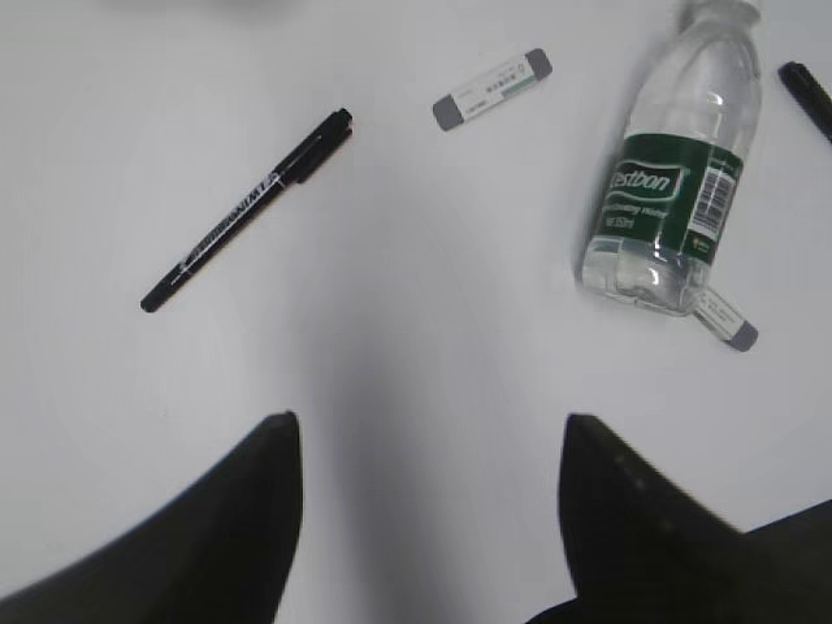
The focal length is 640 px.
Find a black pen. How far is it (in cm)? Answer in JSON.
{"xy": [247, 211], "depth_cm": 32.1}
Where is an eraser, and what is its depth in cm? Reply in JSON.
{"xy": [493, 90], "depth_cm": 33.5}
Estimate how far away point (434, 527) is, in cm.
35.0
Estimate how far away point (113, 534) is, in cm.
32.4
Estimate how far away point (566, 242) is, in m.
0.356
